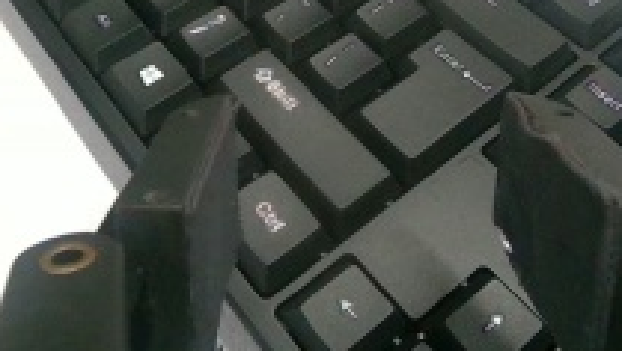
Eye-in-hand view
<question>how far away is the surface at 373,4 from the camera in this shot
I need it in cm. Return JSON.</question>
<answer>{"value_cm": 16.1}</answer>
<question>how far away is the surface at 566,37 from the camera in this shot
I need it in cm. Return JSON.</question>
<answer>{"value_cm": 16.0}</answer>
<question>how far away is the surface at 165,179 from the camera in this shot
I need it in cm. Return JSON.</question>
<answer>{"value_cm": 7.7}</answer>
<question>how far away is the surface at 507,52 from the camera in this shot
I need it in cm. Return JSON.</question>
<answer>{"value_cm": 15.2}</answer>
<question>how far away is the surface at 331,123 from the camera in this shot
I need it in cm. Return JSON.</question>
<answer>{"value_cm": 14.5}</answer>
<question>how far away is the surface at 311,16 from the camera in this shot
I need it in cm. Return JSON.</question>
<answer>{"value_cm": 16.0}</answer>
